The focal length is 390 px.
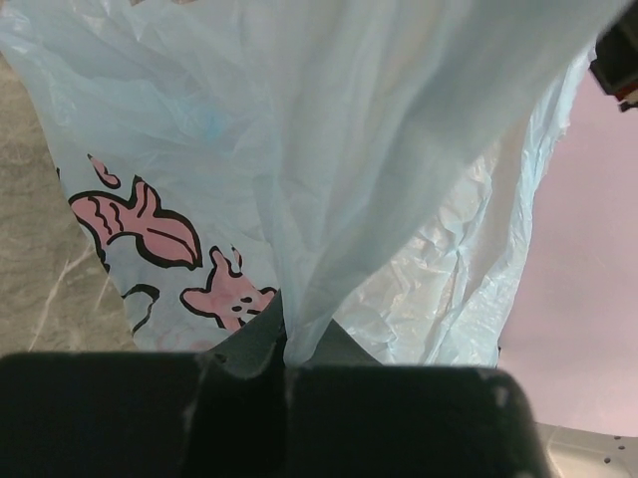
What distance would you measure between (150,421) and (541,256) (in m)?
0.900

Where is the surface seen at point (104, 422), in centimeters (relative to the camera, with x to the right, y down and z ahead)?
(-1.7, 1.4, 3.1)

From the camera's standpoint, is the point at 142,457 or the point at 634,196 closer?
the point at 142,457

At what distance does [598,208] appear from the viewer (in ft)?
2.369

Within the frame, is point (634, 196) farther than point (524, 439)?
Yes

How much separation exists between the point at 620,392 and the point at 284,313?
0.853 metres

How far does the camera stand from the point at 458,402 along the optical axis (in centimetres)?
3.1

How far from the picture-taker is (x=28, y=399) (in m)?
0.032

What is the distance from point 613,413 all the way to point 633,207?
37.8cm

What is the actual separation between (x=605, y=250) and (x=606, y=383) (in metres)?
0.248

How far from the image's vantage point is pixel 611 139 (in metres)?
0.706

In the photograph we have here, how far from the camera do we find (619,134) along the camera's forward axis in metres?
0.698

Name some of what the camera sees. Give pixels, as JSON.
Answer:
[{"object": "bag", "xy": [348, 149]}]

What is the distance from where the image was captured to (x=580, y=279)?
745mm

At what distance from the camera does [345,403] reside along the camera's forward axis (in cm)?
3.2

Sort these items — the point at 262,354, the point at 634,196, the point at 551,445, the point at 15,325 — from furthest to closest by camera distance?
1. the point at 634,196
2. the point at 551,445
3. the point at 15,325
4. the point at 262,354

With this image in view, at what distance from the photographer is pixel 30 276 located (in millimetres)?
254

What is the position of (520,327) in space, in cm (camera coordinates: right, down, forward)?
(43.4, 18.3, 82.7)
